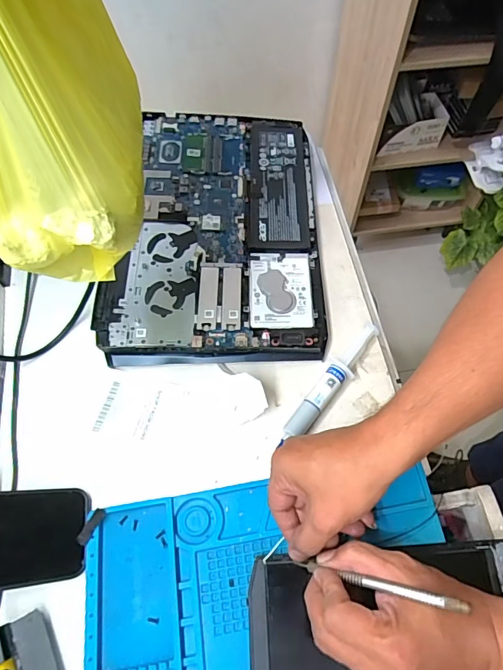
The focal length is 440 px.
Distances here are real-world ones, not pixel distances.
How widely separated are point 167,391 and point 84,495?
0.124 m

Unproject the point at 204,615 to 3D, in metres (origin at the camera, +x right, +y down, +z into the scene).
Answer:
(-0.039, 0.238, 0.379)

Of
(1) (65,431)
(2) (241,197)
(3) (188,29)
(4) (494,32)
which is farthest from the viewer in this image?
(3) (188,29)

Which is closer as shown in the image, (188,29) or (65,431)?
(65,431)

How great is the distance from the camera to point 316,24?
4.076ft

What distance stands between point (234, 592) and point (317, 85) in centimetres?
156.2

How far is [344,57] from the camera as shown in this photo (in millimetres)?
1127

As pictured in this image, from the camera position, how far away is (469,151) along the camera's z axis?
114.3 centimetres

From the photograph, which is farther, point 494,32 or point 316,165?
point 494,32

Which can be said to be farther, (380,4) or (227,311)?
(380,4)

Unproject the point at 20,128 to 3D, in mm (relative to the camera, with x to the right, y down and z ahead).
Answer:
(-119, -107, 233)

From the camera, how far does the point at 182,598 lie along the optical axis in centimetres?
38.4

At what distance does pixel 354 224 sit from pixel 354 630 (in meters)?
1.202

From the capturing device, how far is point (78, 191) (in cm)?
25.7

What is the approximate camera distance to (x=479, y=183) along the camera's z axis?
1.156 metres

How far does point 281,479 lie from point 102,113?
30.3cm

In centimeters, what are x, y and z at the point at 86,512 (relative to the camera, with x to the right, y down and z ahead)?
(-15.1, 16.3, 41.6)

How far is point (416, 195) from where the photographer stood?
52.63 inches

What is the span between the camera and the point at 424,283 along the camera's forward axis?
1.523m

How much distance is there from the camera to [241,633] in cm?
37.1

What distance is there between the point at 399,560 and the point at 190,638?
18.5 centimetres

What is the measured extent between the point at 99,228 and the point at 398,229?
128.4 cm

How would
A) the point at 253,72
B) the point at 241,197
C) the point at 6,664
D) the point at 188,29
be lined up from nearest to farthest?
the point at 6,664
the point at 241,197
the point at 188,29
the point at 253,72
